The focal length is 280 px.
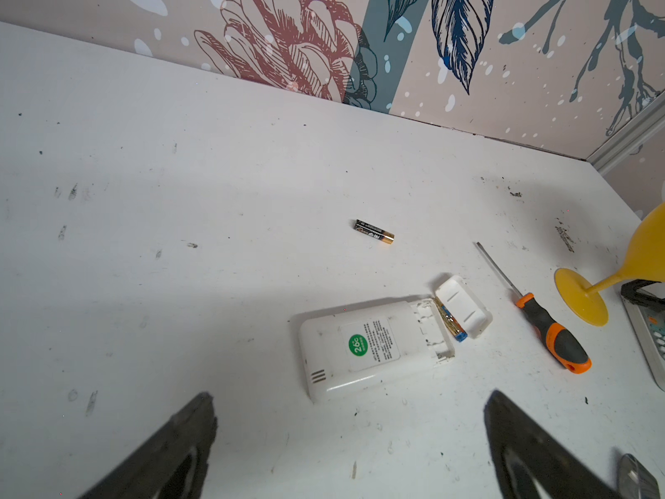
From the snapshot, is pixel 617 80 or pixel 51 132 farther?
pixel 617 80

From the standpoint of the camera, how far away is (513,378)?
251 millimetres

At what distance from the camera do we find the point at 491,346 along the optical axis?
0.863 ft

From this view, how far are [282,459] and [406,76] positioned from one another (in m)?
0.502

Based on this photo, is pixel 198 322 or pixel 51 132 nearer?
pixel 198 322

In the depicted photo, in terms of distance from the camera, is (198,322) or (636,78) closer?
(198,322)

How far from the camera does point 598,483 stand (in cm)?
5.8

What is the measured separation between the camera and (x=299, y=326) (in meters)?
0.223

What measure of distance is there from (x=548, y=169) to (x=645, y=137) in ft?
0.911

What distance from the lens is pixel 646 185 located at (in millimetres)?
570

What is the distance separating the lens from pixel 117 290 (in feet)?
0.662

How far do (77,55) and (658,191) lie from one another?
3.276 feet

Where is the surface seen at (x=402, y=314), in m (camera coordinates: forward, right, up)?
(0.232, 0.059, -0.050)

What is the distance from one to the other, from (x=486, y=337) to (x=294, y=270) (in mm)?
195

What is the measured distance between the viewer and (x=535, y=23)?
0.417m

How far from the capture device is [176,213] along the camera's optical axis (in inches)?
9.68

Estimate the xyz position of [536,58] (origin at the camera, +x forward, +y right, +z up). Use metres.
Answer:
(0.459, 0.355, 0.310)
